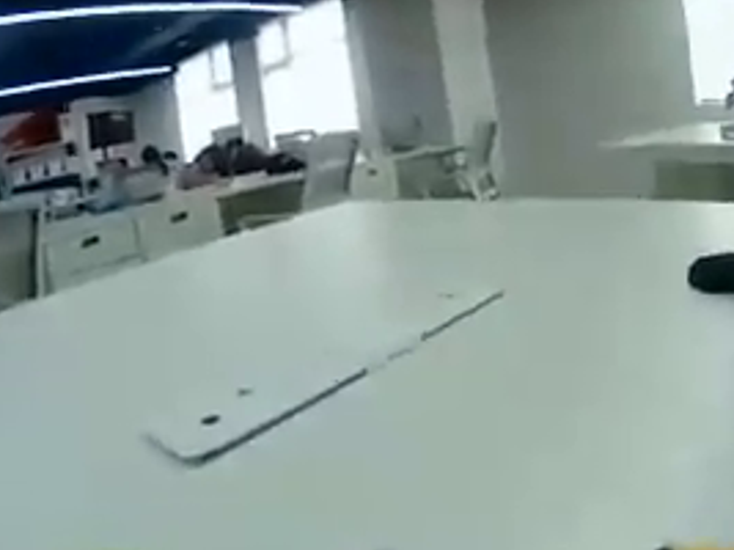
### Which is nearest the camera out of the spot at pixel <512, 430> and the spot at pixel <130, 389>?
spot at pixel <512, 430>

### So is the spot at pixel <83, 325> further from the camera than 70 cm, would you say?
nope

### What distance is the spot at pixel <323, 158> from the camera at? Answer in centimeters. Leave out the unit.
266.2

